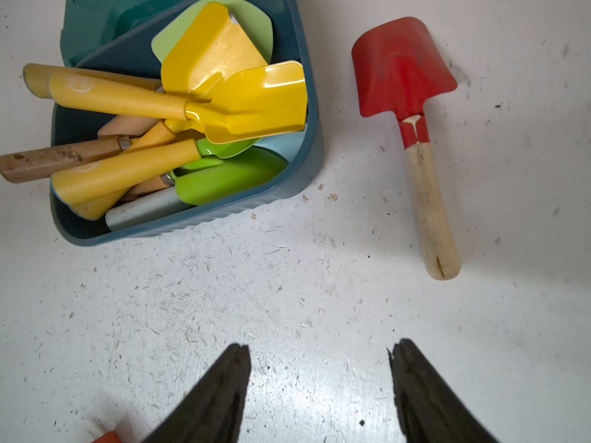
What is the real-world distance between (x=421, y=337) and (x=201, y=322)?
0.632 ft

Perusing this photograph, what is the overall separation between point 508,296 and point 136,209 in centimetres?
29.7

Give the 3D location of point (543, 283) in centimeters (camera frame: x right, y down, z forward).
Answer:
(16.9, 4.0, 15.6)

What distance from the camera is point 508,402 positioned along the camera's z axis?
156 mm

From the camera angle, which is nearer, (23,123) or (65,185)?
(65,185)

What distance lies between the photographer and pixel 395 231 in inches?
7.58

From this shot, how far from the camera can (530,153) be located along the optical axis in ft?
0.547

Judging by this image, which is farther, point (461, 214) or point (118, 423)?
point (118, 423)

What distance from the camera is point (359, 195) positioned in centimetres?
20.6

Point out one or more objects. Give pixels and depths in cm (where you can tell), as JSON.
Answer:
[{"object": "storage box", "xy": [299, 171]}, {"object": "red shovel", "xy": [399, 73], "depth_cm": 18.0}, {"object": "yellow shovel", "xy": [246, 103], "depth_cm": 21.2}]

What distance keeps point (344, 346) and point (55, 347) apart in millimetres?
329

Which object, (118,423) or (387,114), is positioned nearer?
(387,114)

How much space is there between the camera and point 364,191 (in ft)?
0.672

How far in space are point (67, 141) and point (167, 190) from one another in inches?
4.57

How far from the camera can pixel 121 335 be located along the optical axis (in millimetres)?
275

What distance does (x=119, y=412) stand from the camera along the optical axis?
26.4 cm

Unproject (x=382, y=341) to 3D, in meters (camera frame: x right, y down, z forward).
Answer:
(0.067, 0.086, 0.187)

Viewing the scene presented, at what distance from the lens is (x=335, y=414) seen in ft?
0.634
